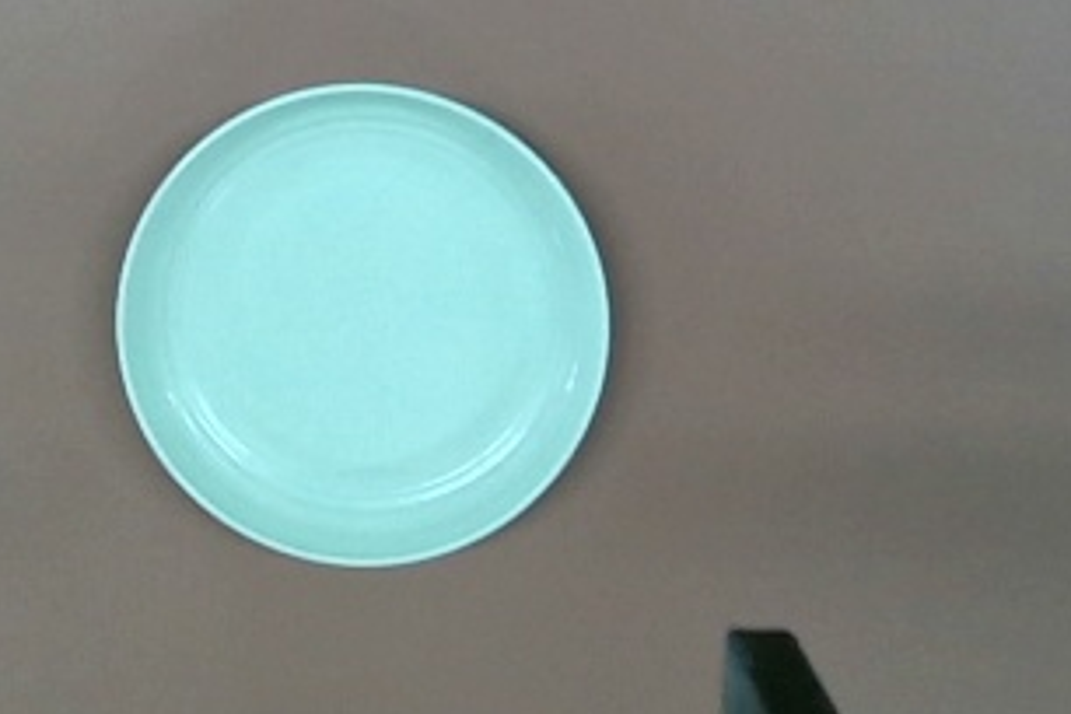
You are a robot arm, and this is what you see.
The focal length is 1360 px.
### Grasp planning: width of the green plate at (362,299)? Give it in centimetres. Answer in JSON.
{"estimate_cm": 20}

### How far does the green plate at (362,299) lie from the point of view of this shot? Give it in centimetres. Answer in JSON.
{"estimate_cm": 56}

